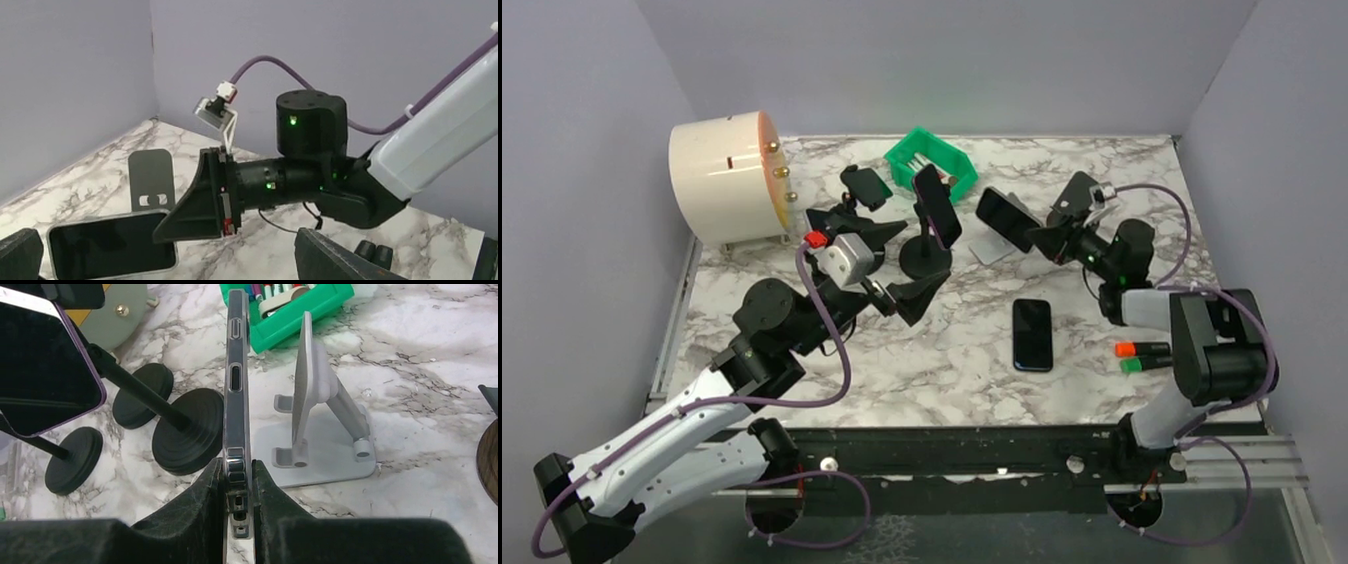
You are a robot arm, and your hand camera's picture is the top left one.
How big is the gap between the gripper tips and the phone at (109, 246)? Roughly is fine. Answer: 373 mm
